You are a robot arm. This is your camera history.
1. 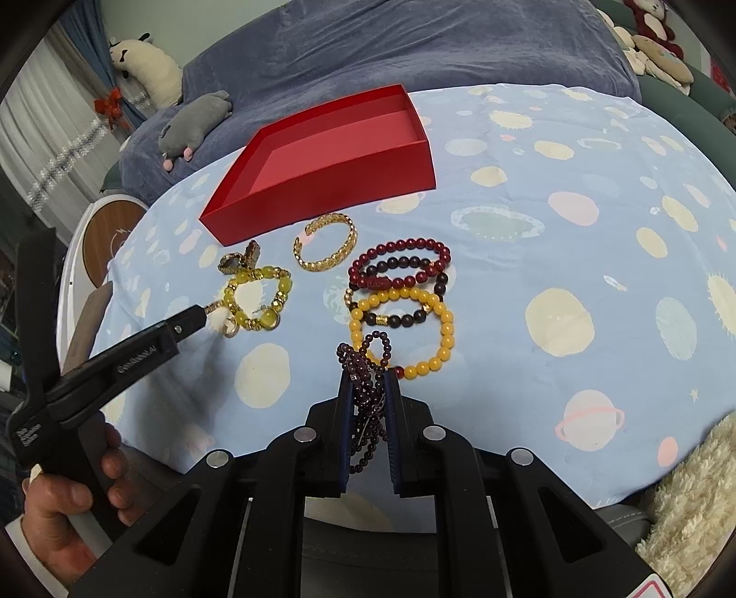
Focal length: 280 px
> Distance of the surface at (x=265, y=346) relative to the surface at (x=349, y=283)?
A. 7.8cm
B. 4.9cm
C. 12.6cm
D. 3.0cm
A. 7.8cm
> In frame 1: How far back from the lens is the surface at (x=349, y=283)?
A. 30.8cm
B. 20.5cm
B. 20.5cm
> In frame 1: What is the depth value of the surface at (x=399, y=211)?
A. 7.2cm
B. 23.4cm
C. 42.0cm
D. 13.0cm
B. 23.4cm
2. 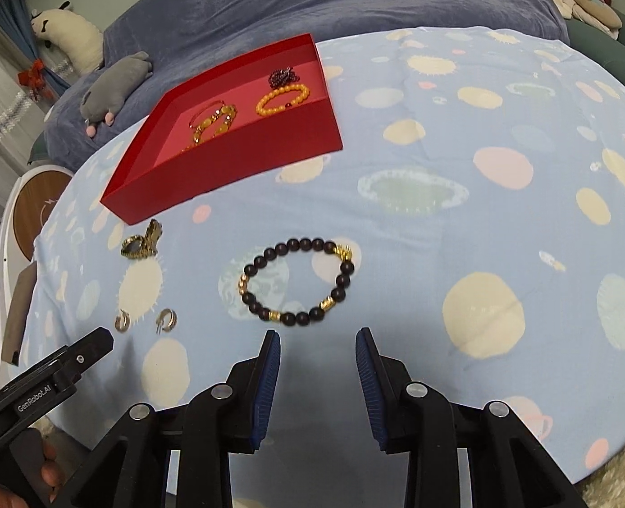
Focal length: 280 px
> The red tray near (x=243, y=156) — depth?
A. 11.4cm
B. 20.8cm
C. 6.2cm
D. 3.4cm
B. 20.8cm
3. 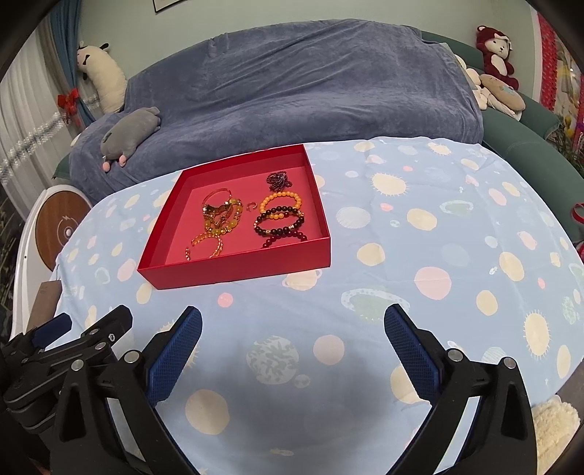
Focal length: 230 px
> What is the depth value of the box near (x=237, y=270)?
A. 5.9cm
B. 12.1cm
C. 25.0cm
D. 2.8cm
C. 25.0cm
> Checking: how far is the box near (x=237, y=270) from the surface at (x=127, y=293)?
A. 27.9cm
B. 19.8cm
B. 19.8cm
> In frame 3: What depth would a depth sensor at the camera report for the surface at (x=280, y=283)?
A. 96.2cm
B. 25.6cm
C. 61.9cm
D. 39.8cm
B. 25.6cm
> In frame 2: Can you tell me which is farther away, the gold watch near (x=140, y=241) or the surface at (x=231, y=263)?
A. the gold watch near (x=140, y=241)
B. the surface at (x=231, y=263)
A. the gold watch near (x=140, y=241)
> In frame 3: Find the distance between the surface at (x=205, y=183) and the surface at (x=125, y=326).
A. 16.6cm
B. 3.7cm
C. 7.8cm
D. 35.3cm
D. 35.3cm
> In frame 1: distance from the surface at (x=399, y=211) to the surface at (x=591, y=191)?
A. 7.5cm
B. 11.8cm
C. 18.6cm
C. 18.6cm
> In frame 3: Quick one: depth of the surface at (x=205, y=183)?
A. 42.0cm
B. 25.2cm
A. 42.0cm
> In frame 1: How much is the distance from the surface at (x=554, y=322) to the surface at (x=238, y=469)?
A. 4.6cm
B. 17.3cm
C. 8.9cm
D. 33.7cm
B. 17.3cm
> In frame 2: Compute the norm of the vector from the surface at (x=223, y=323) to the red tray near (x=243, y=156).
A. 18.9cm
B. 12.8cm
B. 12.8cm
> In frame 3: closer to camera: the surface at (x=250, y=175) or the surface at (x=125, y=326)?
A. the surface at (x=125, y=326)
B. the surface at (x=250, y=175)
A. the surface at (x=125, y=326)
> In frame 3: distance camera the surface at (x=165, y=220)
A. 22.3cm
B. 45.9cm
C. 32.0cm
C. 32.0cm
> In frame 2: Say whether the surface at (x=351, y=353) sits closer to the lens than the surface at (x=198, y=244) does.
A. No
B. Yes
B. Yes
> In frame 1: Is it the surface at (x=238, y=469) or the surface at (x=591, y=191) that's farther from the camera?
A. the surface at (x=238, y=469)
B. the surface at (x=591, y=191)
B. the surface at (x=591, y=191)
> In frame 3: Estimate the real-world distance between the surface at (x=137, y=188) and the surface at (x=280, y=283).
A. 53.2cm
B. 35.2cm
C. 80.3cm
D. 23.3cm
A. 53.2cm
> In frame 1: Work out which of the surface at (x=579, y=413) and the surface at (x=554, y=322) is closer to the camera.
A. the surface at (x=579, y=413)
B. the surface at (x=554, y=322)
A. the surface at (x=579, y=413)
